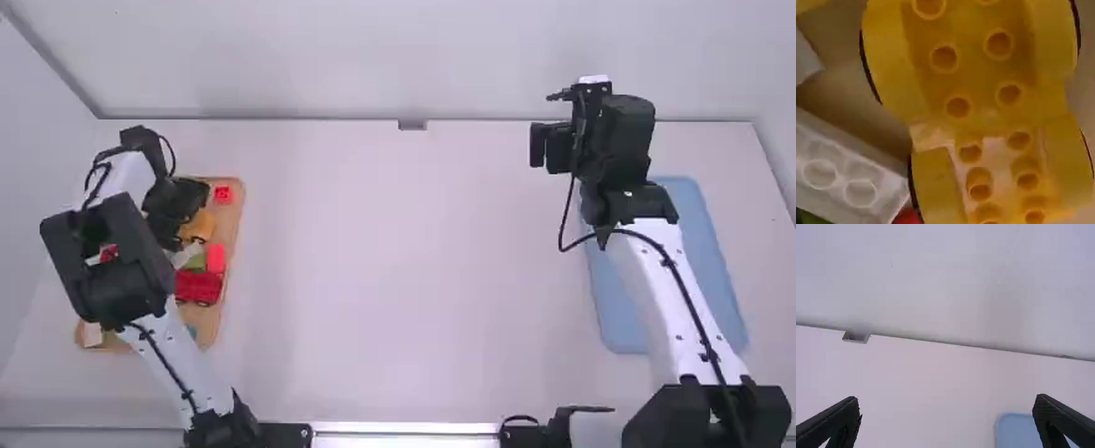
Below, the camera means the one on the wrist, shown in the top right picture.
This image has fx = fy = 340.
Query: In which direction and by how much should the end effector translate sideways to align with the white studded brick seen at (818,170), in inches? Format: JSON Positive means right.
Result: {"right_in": -2.1}
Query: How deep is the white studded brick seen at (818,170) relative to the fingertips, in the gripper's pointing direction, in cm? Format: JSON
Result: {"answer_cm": 2.5}
